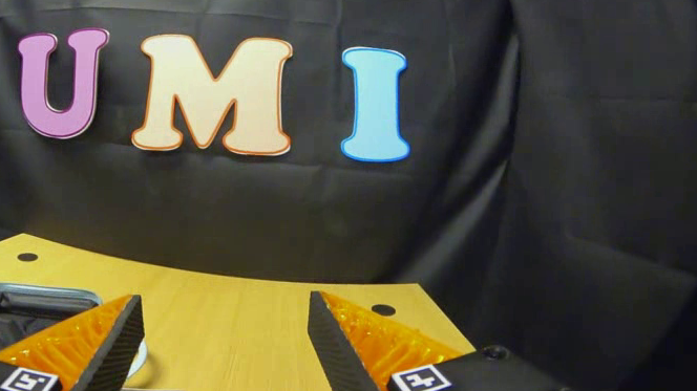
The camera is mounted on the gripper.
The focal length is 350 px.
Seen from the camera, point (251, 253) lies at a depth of 31.0 in.
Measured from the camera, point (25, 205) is 23.5 in away.
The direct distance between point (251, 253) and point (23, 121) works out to 28.7 in.
